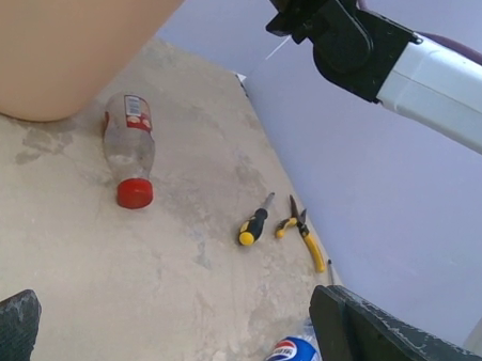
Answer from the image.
Can you tell me if the red cap seen at (x=136, y=189) is right or left of the yellow-and-black screwdriver seen at (x=252, y=226) in this shot?
left
In terms of the image's left and right, which way does the bottle seen at (x=126, y=130) go to reach the yellow-and-black screwdriver seen at (x=252, y=226)?
right
Would the bottle seen at (x=126, y=130) be narrow enough for fingers opened to 3 cm? Write 1 for yes and 0 for no.
0
If the robot picked up the red cap seen at (x=136, y=189) and carried it over to the bottle seen at (x=126, y=130), would it move up or down in the image?
up
When the yellow-and-black screwdriver seen at (x=252, y=226) is moved to the bottle seen at (x=126, y=130), is the motion up or down in the image?
up
